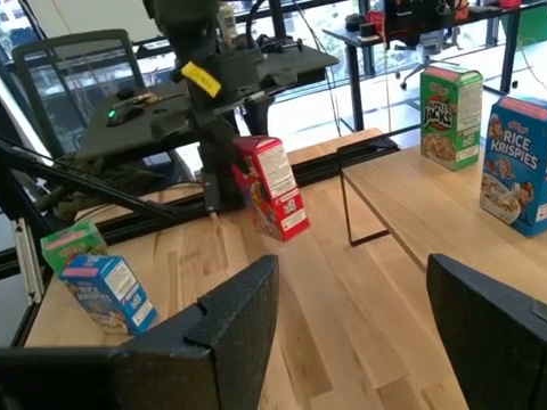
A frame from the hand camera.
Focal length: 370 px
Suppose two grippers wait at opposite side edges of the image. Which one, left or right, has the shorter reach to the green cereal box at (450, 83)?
right

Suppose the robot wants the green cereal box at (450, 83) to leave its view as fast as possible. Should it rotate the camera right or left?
left

